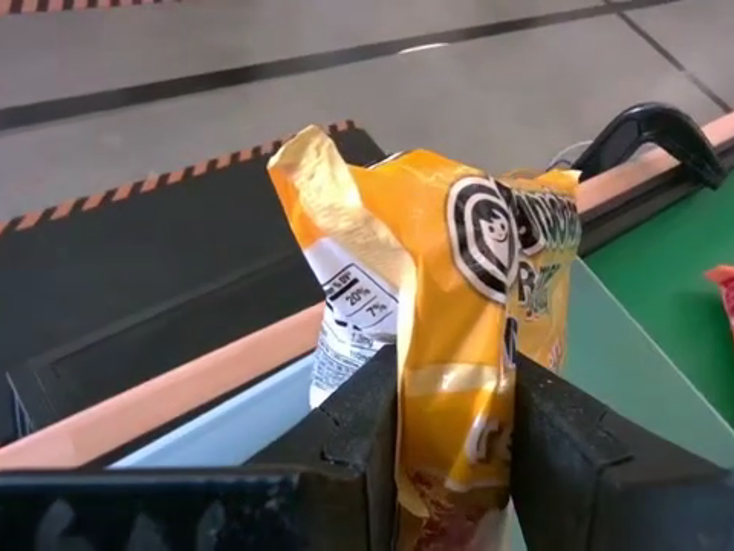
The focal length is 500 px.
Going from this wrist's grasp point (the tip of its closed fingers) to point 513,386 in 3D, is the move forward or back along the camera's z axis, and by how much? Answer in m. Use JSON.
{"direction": "back", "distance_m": 0.024}

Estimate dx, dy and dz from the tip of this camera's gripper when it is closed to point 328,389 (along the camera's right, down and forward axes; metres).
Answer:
(-0.027, 0.006, 0.005)

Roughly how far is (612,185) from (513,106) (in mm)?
1802

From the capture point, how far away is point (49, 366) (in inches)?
21.27

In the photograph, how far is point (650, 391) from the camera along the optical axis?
0.17 metres

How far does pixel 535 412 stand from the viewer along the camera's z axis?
0.08 meters

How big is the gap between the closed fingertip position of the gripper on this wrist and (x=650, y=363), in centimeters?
10.1

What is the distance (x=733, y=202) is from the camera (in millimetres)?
340

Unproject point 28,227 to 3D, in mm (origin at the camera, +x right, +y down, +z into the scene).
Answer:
(-756, -108, 1159)

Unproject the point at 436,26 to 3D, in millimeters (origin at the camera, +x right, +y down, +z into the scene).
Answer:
(302, -1071, 2120)

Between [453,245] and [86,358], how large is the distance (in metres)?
0.57

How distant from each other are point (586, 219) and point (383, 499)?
0.24m

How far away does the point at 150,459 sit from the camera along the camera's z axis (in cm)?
15.9

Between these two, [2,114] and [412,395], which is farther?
[2,114]

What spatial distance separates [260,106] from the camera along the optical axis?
5.297 ft

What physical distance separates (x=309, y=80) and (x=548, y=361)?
1790 millimetres

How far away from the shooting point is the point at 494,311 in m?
0.09

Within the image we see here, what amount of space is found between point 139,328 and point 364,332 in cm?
54.8

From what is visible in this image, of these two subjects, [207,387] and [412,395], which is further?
[207,387]

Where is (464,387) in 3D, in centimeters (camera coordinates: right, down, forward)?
(1.6, 1.9, 8.2)

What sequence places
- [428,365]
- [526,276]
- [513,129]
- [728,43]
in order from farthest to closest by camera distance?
[728,43]
[513,129]
[526,276]
[428,365]

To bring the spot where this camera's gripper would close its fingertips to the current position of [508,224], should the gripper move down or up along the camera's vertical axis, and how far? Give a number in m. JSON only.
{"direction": "up", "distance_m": 0.030}

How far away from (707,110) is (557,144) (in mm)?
1064

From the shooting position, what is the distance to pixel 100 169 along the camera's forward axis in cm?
134.5

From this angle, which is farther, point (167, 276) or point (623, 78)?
point (623, 78)

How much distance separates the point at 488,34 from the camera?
2.19 m

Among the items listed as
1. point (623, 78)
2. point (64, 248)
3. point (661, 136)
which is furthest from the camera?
point (623, 78)
